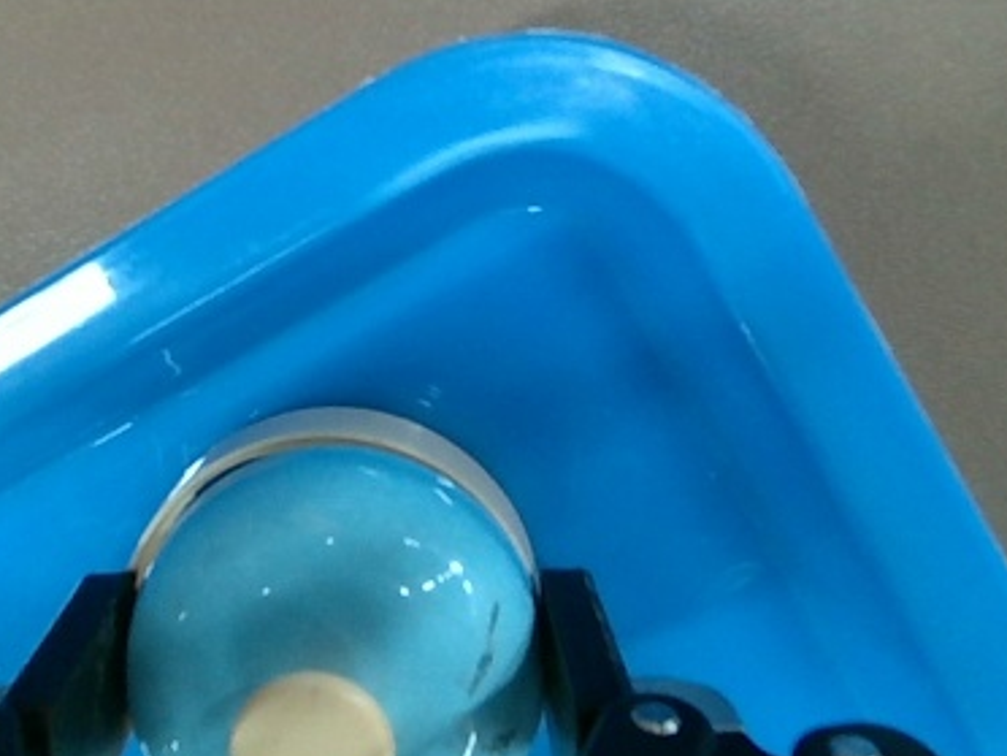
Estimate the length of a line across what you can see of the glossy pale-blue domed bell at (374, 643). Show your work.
Physical size ~ 5.3 cm
Edges: (128, 643), (534, 643)
Size in pixels = 534 - 128 = 406 px
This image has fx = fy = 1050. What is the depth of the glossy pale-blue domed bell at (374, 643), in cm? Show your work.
Distance from the camera = focal length * physical size / size in pixels = 1050 * 5.3 / 406 = 13.7 cm
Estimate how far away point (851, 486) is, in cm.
13.2
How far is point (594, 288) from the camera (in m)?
0.16
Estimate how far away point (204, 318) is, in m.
0.14
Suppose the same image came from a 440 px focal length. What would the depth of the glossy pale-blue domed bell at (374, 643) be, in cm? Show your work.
Distance from the camera = focal length * physical size / size in pixels = 440 * 5.3 / 406 = 5.7 cm
